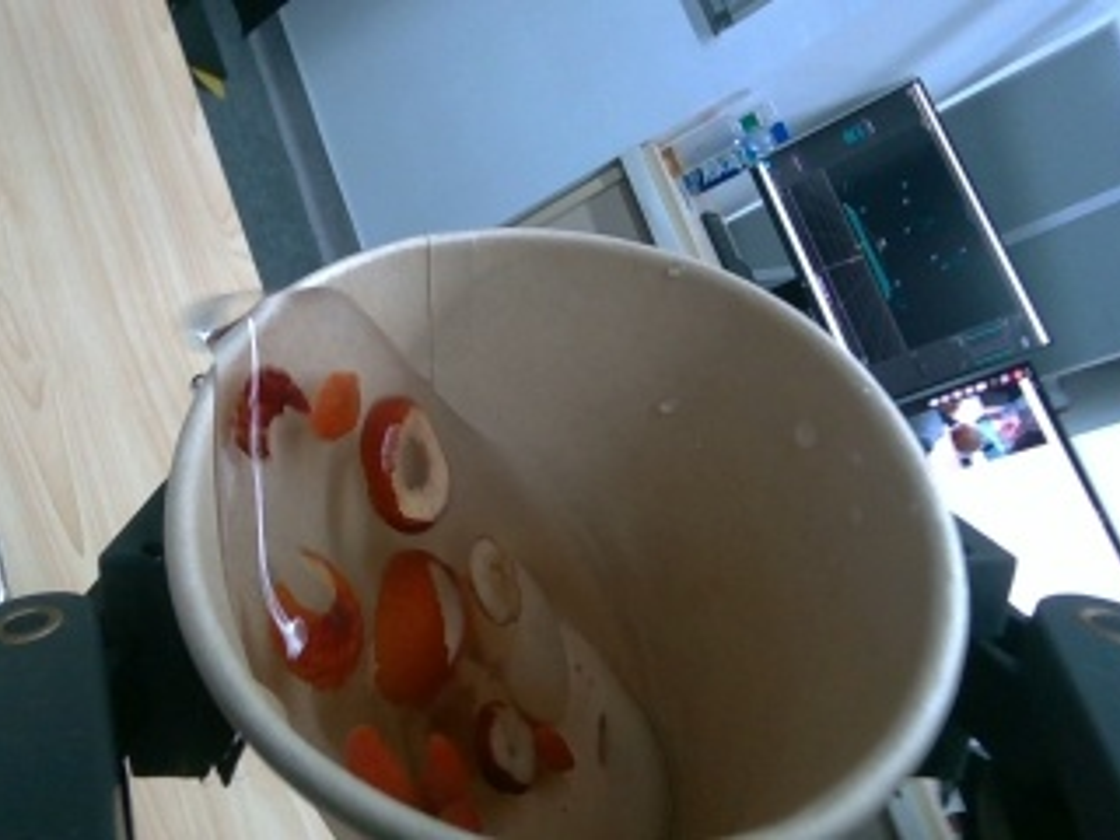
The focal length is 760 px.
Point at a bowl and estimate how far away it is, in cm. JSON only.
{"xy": [694, 446], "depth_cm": 10.5}
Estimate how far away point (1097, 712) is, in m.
0.053
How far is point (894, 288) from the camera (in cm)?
159.4
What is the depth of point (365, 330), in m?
0.096
